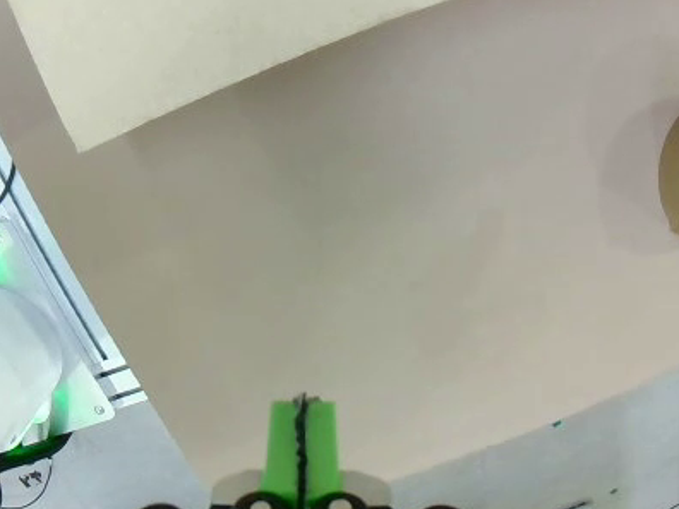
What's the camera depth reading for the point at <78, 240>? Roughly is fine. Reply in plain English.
The scene depth at the point at <78, 240> is 15 in.
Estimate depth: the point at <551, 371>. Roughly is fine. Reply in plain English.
The depth of the point at <551, 371> is 18 in.
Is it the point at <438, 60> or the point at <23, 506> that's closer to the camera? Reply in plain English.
Of the point at <438, 60> and the point at <23, 506>, the camera is closer to the point at <438, 60>.
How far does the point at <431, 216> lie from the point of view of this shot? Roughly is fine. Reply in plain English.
From the viewpoint of this photo, the point at <431, 216> is 16 in away.
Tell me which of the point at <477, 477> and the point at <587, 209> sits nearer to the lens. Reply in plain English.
Measured from the camera, the closer of the point at <477, 477> and the point at <587, 209> is the point at <587, 209>.
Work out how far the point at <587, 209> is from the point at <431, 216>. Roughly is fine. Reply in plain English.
Straight-line distance, the point at <587, 209> to the point at <431, 216>: 4 in.
